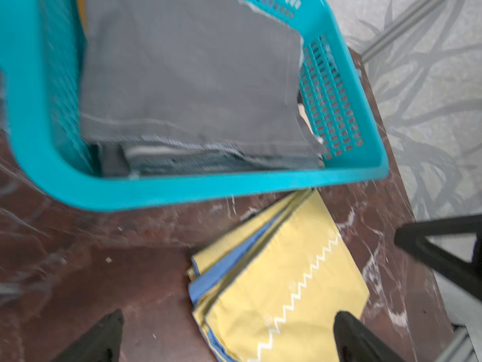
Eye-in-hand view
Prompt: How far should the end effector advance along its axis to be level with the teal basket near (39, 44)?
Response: I'd say 5.8 cm.

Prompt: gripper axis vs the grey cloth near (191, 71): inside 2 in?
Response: No.

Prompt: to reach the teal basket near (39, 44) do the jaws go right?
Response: No.

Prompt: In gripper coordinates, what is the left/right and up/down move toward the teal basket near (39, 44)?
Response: The in-plane displacement from the gripper axis to the teal basket near (39, 44) amounts to 8.6 cm to the left and 10.0 cm up.

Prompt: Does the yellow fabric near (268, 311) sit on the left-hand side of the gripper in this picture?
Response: No.

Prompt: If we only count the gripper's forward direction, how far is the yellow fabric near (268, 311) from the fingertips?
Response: 9.9 cm or so.

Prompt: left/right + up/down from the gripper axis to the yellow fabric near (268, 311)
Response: Go 4.5 cm to the right and 12.1 cm down.

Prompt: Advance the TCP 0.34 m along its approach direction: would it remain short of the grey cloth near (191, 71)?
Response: No.

